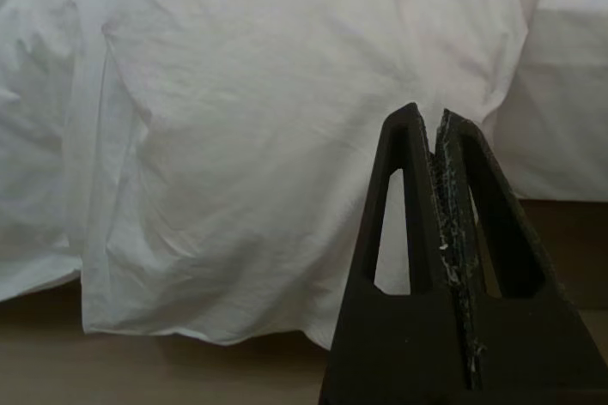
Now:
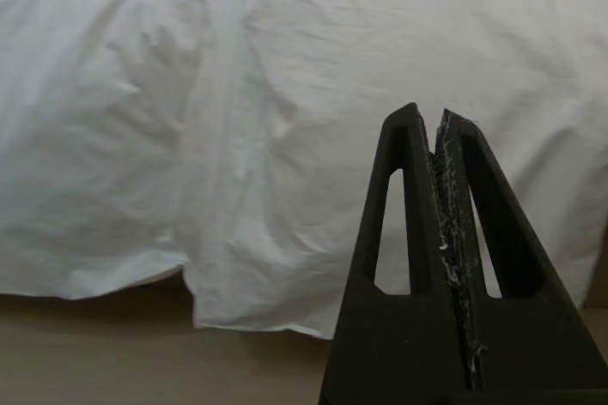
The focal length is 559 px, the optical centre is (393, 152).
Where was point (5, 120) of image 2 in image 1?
out of view
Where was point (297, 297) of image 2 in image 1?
[172, 301]
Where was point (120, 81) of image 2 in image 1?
out of view
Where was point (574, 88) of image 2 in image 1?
[419, 93]
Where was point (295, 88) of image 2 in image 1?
[149, 95]
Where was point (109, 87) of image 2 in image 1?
out of view
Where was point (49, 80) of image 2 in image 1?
out of view
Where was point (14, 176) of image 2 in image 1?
out of view
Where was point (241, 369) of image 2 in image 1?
[154, 371]
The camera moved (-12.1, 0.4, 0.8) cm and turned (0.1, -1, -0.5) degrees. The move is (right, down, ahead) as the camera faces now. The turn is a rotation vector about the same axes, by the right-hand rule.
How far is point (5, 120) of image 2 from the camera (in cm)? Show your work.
Same point in image 1: out of view, so can't triangulate
Depth by eye ≈ 59.9 cm
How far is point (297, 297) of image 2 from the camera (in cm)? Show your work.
Same point in image 1: (172, 301)
Lens distortion: small
Corrected for the turn = (172, 301) rotated by (-0.1, 1, 0.5) degrees = (182, 299)
Disparity in x = 182 - 297 = -115 px
Pixels from centre = 182 - 393 = -211 px
Depth = (focal length · move right - pixels from centre · move ahead) / disparity = (559 · (-12.1) - (-211) · 0.8) / (-115) = (-6763.9 - (-168.8)) / (-115) = -6595.1 / (-115) = 57.3 cm
